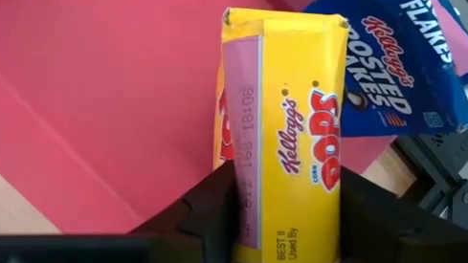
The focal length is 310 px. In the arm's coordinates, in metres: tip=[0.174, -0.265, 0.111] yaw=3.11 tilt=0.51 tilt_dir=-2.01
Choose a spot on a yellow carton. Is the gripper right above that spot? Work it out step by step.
Yellow carton: at (289, 137)
Going straight down, the gripper lands at: (277, 171)
Error right in the image ≈ -0.007 m (measured parallel to the ground, though from here the point appears right of the landing spot)
Error up in the image ≈ 0.011 m
Image right, in the arm's axes = (cos(yaw), sin(yaw)) = (cos(3.11), sin(3.11)) = (-1.000, 0.032)
Image up, in the arm's axes = (-sin(yaw), cos(yaw)) = (-0.032, -1.000)
Move = error right * image right + error up * image up = -0.007 * (-1.000, 0.032) + 0.011 * (-0.032, -1.000) = (0.007, -0.011) m
New position = tip + move = (0.174, -0.265) + (0.007, -0.011) = (0.181, -0.276) m
Length of the move = sqrt(0.007^2 + (-0.011)^2) = 0.013 m
Lined up (within 0.02 m)? 0.013 < 0.02, so yes
